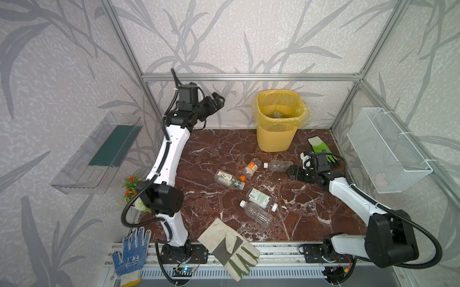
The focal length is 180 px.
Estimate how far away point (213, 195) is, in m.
0.929
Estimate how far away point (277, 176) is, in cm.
100.2
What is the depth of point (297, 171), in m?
0.791
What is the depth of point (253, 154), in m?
1.103
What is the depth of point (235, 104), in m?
1.138
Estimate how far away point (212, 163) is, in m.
1.058
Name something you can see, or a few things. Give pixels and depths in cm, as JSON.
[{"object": "clear bottle white cap", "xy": [277, 114], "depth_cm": 107.2}, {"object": "white wire mesh basket", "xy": [391, 162], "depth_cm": 65.2}, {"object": "yellow ribbed plastic bin", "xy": [279, 112], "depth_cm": 108.0}, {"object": "yellow bin liner bag", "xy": [283, 105], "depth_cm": 109.8}]
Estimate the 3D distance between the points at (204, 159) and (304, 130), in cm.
71.6
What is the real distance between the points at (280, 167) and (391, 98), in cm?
60.8
